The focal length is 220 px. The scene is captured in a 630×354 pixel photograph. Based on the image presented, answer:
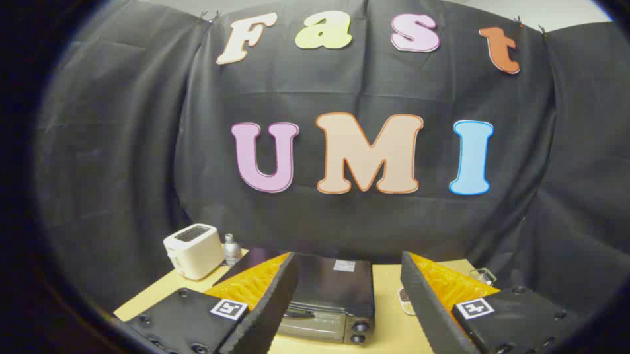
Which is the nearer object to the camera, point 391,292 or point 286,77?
point 391,292

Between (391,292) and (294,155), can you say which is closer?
(391,292)

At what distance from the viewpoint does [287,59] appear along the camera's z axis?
711 millimetres

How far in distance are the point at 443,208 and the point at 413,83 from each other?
0.520 meters

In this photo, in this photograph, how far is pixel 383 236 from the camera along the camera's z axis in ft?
2.435

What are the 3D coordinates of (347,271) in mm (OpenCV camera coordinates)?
(66, 255, 462)

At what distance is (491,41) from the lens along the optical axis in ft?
1.539

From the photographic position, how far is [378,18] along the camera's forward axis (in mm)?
585

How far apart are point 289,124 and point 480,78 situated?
0.743m

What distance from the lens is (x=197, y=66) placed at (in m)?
0.819

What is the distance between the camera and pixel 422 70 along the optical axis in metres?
0.593

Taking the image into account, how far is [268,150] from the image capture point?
799 millimetres

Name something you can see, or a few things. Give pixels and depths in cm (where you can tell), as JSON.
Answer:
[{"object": "black toaster oven", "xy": [331, 300], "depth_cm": 35.7}, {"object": "small metal shaker", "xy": [231, 249], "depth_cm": 63.8}, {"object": "wooden table", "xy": [390, 333]}, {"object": "white pop-up toaster", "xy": [194, 250], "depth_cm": 60.2}]

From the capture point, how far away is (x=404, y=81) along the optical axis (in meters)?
0.618

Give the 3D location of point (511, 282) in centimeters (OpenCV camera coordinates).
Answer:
(87.8, 60.6, 57.2)

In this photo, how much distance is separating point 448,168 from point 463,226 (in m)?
0.274

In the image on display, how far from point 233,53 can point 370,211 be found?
0.959 metres

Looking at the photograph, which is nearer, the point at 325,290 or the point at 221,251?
the point at 325,290
